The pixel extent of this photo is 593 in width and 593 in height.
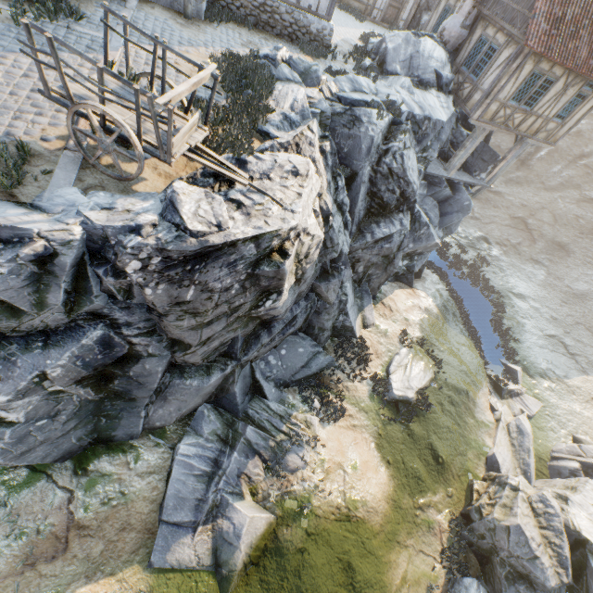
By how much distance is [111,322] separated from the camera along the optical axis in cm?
541

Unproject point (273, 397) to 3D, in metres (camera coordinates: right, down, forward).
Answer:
(-0.84, 3.75, 10.95)

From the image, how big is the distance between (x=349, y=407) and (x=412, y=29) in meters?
26.4

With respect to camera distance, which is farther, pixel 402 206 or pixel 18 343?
pixel 402 206

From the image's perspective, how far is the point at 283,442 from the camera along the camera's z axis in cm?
1021

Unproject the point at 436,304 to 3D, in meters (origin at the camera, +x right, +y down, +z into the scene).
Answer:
(9.39, 0.53, 19.84)

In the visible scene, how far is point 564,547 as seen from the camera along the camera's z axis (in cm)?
1076

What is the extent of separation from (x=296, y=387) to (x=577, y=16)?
1901 cm

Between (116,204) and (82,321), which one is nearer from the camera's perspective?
(116,204)

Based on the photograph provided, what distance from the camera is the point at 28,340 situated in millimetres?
5027

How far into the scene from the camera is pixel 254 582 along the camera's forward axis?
823cm

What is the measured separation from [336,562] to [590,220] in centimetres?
3702

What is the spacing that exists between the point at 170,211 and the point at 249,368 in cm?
661

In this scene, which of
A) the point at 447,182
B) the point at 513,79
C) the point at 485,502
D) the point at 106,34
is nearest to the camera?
the point at 106,34

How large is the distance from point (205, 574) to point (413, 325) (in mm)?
14048

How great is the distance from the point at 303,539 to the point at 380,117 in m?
13.9

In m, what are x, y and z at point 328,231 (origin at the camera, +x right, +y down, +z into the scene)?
(0.88, -1.79, 8.13)

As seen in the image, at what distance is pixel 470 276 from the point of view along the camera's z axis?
2411cm

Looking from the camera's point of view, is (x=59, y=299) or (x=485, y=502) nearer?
(x=59, y=299)

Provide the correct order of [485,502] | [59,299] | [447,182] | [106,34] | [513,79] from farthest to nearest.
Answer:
1. [447,182]
2. [513,79]
3. [485,502]
4. [106,34]
5. [59,299]

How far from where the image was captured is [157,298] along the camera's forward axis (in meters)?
5.16

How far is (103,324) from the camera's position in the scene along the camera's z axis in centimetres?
532

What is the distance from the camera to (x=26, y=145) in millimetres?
4715
